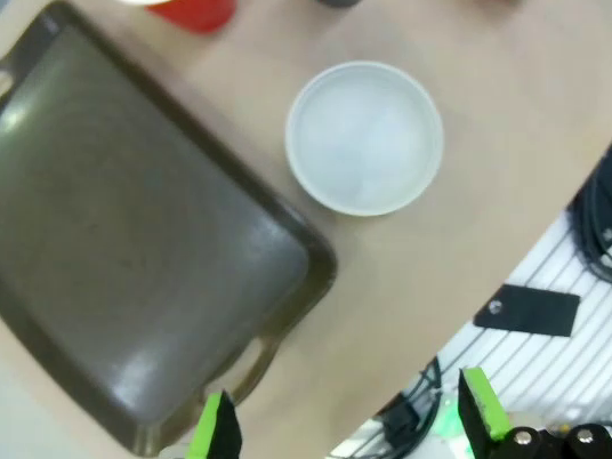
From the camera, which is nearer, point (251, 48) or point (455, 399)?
point (251, 48)

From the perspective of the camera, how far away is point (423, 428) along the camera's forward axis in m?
0.455

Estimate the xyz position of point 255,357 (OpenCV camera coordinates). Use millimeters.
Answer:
(-46, 113, 349)

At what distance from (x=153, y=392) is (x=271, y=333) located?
13.4 cm

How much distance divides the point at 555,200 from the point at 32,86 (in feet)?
1.663

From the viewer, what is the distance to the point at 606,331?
1.560ft

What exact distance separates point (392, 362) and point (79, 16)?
436mm

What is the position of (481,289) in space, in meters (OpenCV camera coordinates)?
(0.156, 0.053, 0.342)

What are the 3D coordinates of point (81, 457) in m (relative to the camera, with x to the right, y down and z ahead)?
(-0.264, 0.257, 0.376)

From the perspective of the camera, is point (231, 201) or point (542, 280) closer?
point (231, 201)

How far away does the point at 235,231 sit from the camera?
13.25 inches

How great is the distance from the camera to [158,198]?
0.333m

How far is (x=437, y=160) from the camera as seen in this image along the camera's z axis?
304mm

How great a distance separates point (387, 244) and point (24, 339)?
1.235 feet

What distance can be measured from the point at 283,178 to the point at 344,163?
0.168ft

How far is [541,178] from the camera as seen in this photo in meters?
0.329

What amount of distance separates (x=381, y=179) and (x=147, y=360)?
0.866ft

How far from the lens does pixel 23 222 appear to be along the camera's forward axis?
0.338 meters

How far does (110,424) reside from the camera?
351 millimetres

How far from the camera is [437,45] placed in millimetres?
318
